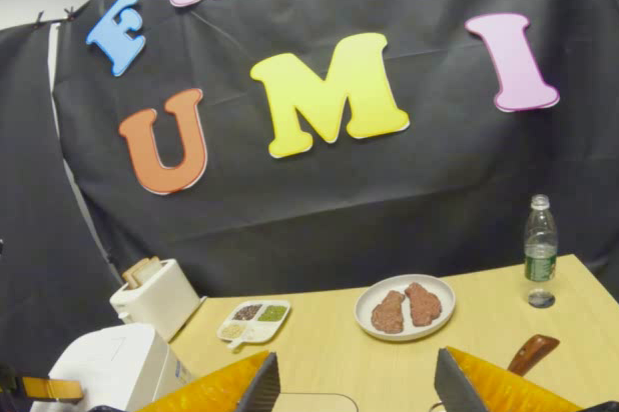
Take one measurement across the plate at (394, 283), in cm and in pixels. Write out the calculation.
True span ≈ 20.0 cm
Edge pixels: (354, 312), (455, 303)
Apparent span = √((455 − 354)² + (312 − 303)²) = 101 px
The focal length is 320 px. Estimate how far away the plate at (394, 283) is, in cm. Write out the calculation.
Distance from the camera = focal length × true span / apparent span = 320 × 20.0 / 101 = 63.4 cm
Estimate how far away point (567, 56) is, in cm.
58.4
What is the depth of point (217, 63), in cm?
70.5
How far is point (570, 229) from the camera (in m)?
0.73
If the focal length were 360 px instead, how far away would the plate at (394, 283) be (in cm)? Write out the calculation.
Distance from the camera = focal length × true span / apparent span = 360 × 20.0 / 101 = 71.3 cm
